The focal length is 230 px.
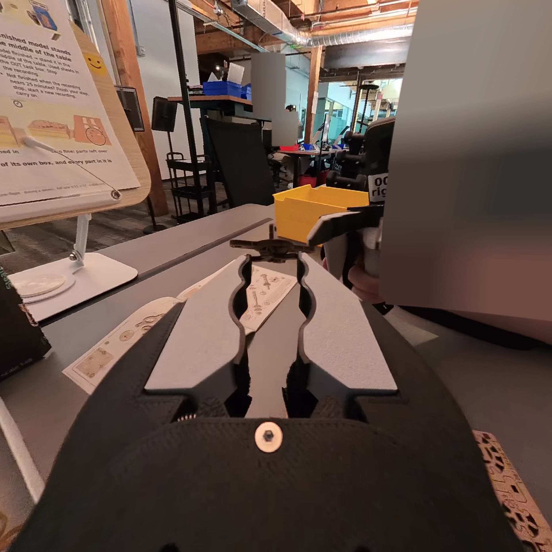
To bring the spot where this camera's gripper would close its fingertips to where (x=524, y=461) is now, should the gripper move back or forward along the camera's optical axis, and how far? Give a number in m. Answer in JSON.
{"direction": "forward", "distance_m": 0.035}

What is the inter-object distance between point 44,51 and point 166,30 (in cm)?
574.7

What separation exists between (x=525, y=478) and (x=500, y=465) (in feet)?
0.057

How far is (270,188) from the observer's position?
1.253 metres

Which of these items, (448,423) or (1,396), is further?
(1,396)

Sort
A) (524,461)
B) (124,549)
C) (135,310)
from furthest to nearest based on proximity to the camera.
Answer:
(135,310)
(524,461)
(124,549)

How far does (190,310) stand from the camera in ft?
0.297

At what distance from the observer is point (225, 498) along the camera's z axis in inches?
1.66

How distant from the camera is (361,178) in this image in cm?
101.1

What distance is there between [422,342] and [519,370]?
10.1 cm

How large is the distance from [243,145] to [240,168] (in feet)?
0.430

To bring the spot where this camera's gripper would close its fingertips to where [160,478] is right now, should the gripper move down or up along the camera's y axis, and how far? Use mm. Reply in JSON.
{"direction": "down", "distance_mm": 53}

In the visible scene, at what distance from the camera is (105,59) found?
3385mm

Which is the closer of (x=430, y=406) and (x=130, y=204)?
(x=430, y=406)

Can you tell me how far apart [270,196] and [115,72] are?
7.574 ft

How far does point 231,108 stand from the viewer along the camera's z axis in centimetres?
215.0

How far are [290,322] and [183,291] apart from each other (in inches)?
6.91

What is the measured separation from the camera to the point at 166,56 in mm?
4159

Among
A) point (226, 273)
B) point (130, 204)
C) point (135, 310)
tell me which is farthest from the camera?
point (130, 204)

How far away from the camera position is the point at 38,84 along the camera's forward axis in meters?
0.268

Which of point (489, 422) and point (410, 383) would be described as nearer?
point (410, 383)

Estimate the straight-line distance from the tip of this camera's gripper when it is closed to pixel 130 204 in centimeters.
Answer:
30.7

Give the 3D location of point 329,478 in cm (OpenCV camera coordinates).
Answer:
(1.0, 3.9, 4.4)

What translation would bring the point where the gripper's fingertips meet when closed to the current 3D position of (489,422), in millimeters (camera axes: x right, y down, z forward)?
(197, 149, 61)

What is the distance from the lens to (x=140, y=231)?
2.503 metres

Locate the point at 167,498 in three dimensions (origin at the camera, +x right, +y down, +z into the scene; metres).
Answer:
(-0.020, 0.040, 0.042)

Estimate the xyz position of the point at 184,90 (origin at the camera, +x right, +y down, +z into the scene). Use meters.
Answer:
(-0.636, -1.289, 1.614)
